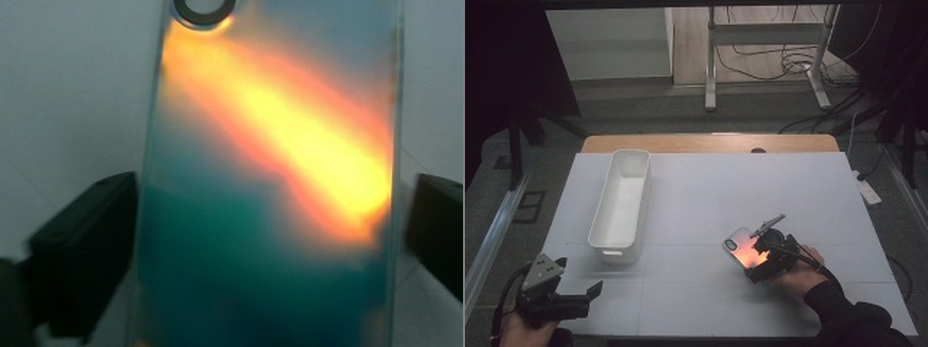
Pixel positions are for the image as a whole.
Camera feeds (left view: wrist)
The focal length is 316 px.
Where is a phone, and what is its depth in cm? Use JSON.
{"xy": [271, 179], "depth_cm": 8.9}
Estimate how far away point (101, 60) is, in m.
0.107
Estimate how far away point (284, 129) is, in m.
0.090
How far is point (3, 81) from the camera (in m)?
0.106
